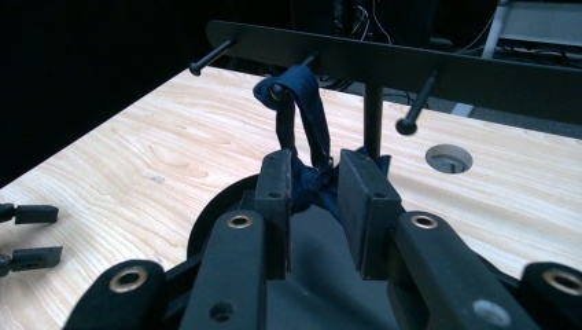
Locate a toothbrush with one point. Not in the image
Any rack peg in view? Yes
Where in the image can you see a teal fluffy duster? Teal fluffy duster not found
